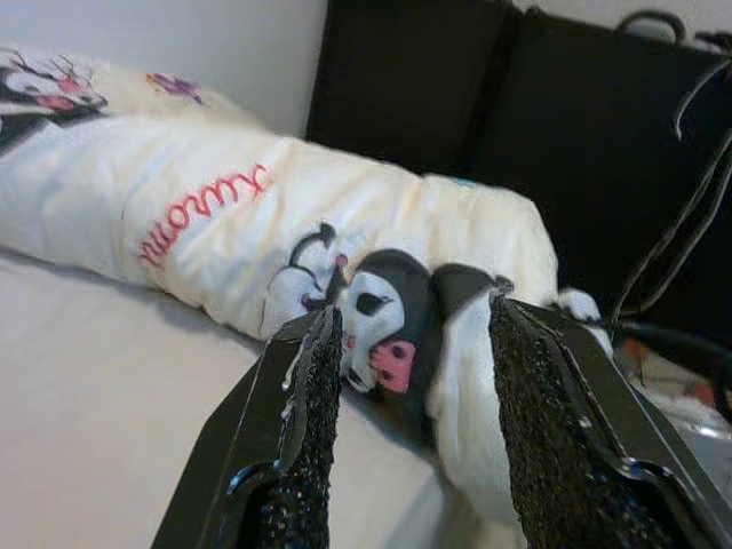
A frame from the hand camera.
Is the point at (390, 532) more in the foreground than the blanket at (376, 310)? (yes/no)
Yes.
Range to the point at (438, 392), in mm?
355 millimeters.
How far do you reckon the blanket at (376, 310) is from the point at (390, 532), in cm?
15.8 centimeters.
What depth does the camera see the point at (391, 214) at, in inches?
18.0 inches.
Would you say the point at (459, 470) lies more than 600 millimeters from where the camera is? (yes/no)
No.
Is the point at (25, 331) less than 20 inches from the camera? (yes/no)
Yes.
